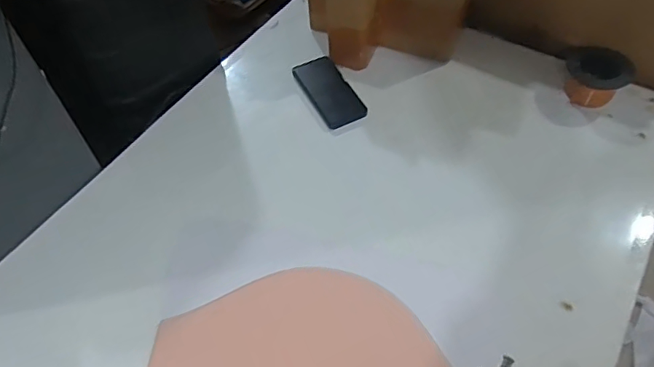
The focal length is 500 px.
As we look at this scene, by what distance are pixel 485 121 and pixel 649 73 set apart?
0.328 metres

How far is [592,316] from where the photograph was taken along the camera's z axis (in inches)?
26.06

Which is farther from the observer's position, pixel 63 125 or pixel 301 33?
pixel 301 33

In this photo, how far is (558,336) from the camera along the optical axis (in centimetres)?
65.8

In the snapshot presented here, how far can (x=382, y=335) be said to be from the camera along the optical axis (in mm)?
677

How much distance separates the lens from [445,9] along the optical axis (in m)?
0.866

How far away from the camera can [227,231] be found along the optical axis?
31.86 inches

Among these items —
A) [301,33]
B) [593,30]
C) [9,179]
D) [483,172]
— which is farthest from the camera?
[301,33]

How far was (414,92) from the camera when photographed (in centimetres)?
88.4

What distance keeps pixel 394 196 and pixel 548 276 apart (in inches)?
9.93

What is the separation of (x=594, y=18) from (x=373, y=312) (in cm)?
66.6

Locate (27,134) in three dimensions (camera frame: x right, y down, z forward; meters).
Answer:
(-0.399, -0.065, 0.659)

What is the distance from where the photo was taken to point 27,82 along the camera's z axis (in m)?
0.634

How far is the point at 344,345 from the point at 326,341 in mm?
26

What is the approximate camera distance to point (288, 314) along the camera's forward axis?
704 millimetres

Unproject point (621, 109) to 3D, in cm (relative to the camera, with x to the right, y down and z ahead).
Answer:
(51.3, -12.9, 86.9)

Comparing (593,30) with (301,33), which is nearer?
(593,30)

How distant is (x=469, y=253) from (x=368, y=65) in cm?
40.8

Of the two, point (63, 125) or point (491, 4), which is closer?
point (63, 125)

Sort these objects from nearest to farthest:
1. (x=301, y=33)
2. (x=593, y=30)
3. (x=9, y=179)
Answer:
(x=9, y=179), (x=593, y=30), (x=301, y=33)

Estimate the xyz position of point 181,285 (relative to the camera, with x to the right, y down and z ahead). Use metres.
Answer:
(-0.221, 0.156, 0.759)

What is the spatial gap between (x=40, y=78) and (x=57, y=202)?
193mm

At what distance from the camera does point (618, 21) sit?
0.875 meters
